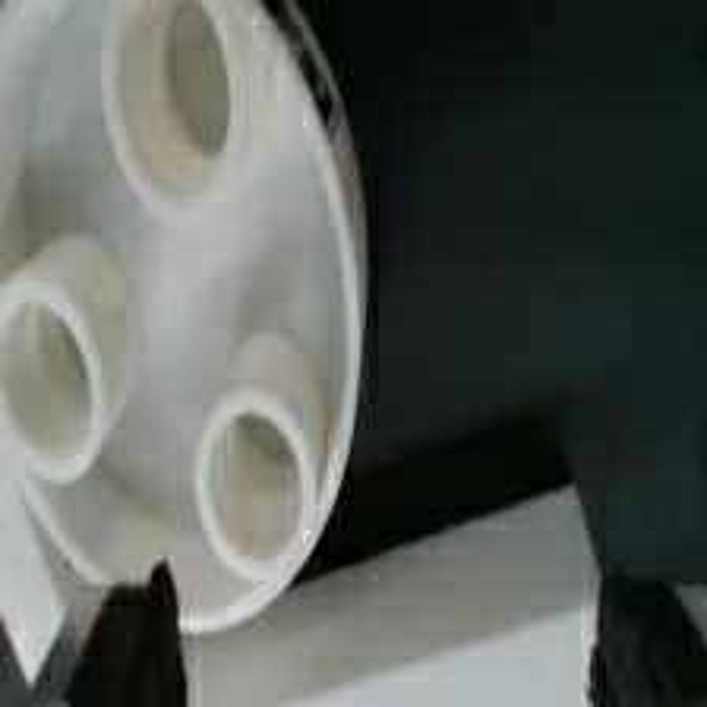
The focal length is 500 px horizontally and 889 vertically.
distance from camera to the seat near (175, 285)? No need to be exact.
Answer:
It's roughly 14 cm from the lens.
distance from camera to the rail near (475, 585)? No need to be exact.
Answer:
It's roughly 15 cm from the lens.
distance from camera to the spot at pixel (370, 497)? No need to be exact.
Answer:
It's roughly 17 cm from the lens.
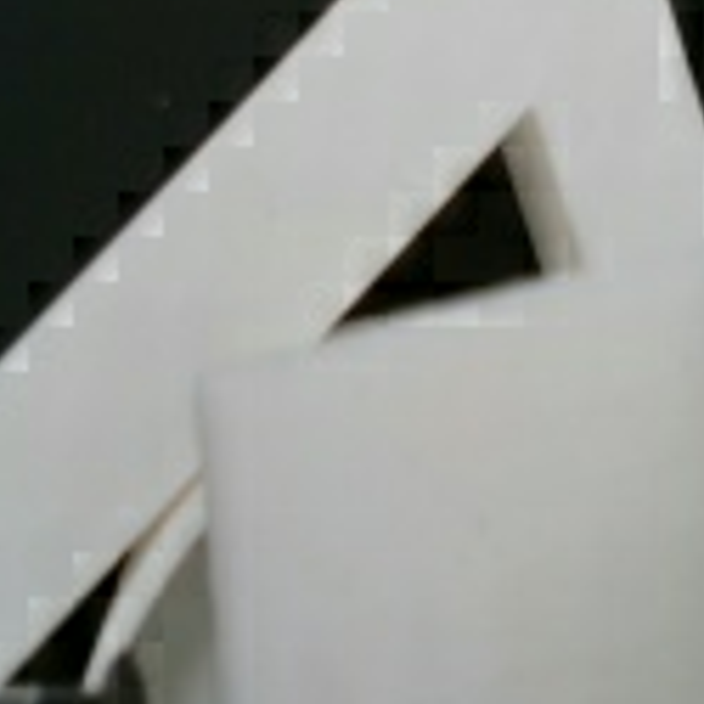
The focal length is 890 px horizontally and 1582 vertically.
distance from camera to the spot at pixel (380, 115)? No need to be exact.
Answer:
It's roughly 12 cm from the lens.
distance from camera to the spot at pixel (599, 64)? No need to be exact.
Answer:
It's roughly 12 cm from the lens.
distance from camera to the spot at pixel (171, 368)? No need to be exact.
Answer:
It's roughly 12 cm from the lens.
